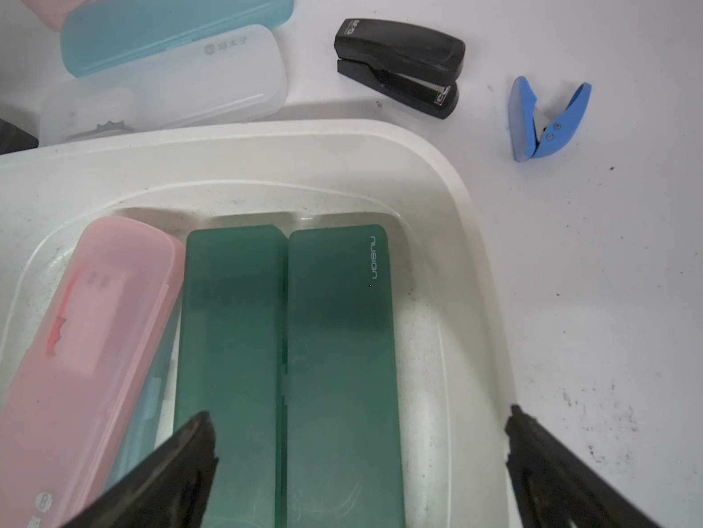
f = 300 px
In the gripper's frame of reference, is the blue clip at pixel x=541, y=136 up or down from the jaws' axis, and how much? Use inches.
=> 2.5 inches up
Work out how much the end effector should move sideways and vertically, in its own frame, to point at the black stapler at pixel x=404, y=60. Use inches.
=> 1.4 inches right, 4.4 inches up
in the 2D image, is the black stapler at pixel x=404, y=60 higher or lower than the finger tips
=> higher
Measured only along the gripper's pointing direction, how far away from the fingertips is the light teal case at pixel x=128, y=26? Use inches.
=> approx. 11.0 inches
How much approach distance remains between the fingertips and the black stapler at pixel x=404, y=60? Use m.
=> approx. 0.195 metres
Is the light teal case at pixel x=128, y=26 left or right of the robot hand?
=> left
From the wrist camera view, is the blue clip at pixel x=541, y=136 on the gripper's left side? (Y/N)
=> N
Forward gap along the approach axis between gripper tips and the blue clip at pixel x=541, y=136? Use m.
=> approx. 0.170 metres
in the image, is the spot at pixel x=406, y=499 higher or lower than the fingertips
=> lower
